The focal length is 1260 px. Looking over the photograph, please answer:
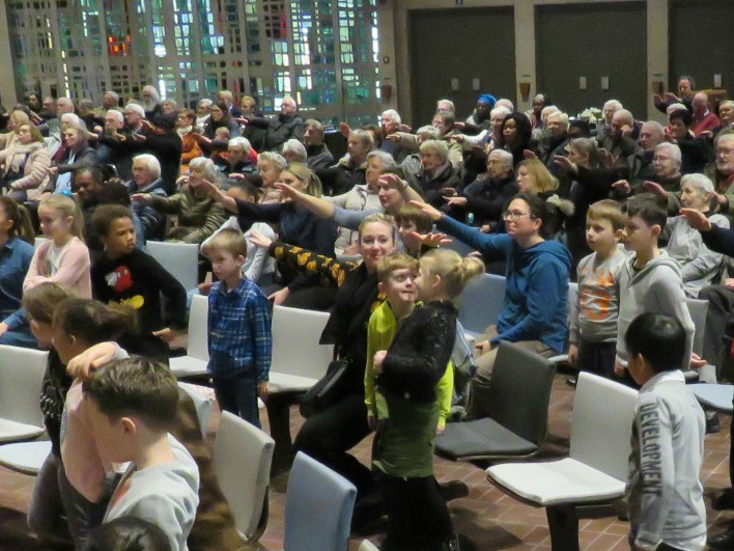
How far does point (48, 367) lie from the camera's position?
6602 millimetres

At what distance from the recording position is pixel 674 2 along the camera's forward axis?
1947 cm

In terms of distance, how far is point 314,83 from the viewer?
863 inches

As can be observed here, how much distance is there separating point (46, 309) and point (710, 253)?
4.27 meters

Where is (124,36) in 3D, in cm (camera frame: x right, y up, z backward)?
(-393, 391, -2258)

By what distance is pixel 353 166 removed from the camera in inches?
477

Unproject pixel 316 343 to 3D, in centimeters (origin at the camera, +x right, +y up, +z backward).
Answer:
(-28, -40, -740)

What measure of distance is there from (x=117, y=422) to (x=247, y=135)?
1331cm

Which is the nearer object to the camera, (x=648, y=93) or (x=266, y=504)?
(x=266, y=504)

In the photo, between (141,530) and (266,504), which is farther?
(266,504)

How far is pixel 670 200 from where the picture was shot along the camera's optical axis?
9.35 metres

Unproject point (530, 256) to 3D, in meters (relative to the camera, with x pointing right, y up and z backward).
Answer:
(0.95, 0.11, -7.32)

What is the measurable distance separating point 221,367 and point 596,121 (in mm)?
8712

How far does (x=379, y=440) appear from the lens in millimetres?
5788

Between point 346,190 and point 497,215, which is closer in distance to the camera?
point 497,215

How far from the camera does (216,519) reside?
428cm

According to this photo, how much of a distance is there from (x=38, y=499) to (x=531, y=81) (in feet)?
52.5

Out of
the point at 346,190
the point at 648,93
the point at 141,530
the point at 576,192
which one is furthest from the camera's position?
the point at 648,93

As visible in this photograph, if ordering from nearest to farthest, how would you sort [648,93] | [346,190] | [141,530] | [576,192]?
[141,530] < [576,192] < [346,190] < [648,93]

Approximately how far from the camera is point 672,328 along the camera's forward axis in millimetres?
4027

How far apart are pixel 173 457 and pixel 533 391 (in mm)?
2976

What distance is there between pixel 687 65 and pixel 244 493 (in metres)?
15.9

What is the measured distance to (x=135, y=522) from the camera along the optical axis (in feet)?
9.50
